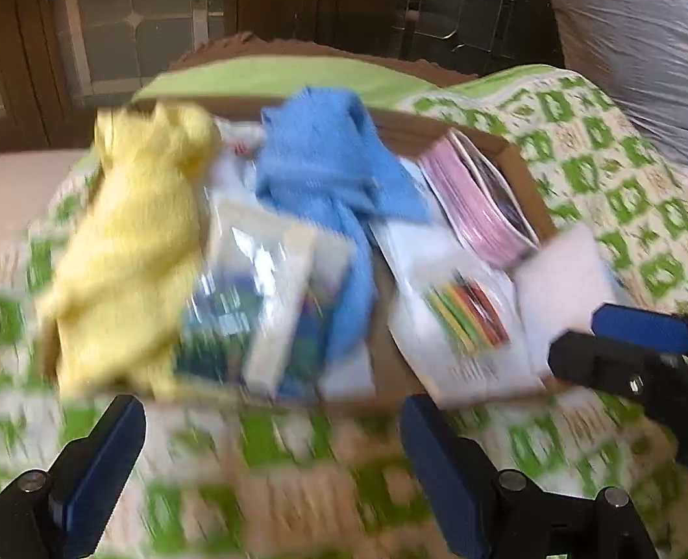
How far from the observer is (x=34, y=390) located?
15.4 centimetres

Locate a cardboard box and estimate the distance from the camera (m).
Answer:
[525, 190], 0.282 m

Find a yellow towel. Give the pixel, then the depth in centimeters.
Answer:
(135,248), 14.5 centimeters

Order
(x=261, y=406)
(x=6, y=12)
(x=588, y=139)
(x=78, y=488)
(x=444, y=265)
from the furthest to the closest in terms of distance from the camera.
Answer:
(x=6, y=12) > (x=588, y=139) > (x=444, y=265) > (x=261, y=406) > (x=78, y=488)

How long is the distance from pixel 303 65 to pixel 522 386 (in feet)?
1.176

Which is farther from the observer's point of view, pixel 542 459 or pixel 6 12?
pixel 6 12

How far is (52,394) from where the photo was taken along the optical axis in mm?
158

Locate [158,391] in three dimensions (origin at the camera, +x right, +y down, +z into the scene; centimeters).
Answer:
(-7.7, 4.7, 15.0)

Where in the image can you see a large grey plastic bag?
[680,49]

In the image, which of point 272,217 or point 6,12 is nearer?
point 272,217

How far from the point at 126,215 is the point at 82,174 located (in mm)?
178

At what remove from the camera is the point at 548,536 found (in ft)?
0.179

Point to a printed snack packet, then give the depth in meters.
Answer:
(259, 307), 0.168 meters

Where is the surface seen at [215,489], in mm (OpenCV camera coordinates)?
(-54, 94, 154)

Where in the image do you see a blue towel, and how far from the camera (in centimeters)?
(330, 178), 18.3 centimeters

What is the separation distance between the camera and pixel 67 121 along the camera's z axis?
37.71 inches

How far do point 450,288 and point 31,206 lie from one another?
1.149 m

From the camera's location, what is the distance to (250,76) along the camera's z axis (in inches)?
14.05

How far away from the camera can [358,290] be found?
0.609 feet

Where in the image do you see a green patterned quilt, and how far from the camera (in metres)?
(291,547), 0.145 metres

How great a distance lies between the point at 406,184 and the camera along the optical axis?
0.232 meters

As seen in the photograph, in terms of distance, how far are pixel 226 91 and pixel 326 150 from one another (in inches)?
8.77

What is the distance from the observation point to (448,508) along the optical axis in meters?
0.073
